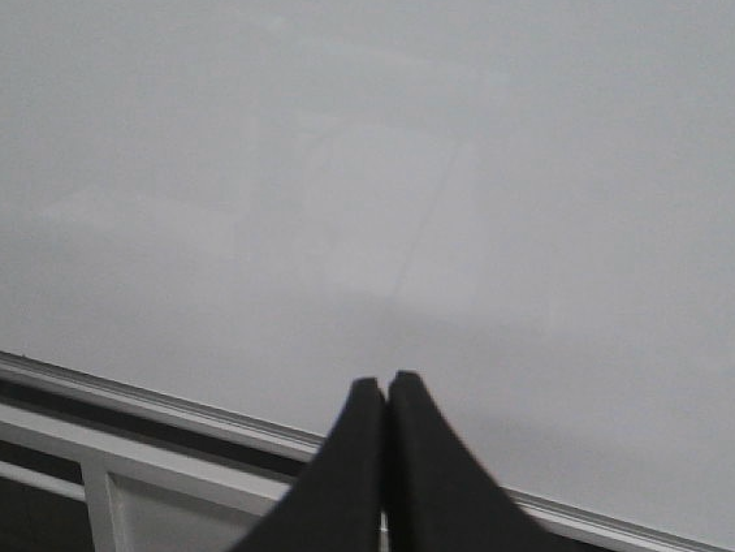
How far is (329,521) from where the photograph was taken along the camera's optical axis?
0.07 m

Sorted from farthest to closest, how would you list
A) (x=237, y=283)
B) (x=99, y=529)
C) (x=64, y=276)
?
(x=99, y=529), (x=64, y=276), (x=237, y=283)

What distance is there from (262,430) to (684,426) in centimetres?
22.2

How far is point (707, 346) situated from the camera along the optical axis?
280 mm

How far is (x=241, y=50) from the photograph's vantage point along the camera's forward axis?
281 millimetres

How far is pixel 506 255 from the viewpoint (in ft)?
0.94

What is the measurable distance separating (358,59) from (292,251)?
0.10 m

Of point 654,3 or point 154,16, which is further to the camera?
point 154,16

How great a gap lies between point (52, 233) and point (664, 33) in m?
0.31

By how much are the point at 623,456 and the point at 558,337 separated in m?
0.07

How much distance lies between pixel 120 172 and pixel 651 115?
9.78 inches

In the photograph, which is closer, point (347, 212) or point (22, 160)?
point (347, 212)

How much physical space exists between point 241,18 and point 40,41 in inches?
4.11

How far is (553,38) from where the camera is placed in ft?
0.80

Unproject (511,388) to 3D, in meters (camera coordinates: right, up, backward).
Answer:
(0.071, -0.055, -0.315)

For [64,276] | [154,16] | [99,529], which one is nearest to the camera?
[154,16]

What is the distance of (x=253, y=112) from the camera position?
29.1 centimetres

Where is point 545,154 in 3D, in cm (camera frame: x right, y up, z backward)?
(7.5, 5.1, -26.4)

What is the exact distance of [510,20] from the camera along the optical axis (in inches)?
9.70

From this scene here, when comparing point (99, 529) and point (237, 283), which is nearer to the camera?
point (237, 283)

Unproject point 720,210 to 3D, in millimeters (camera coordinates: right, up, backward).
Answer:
(143, 27, -255)

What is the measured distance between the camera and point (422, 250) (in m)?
0.30

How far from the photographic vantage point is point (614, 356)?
0.962 feet
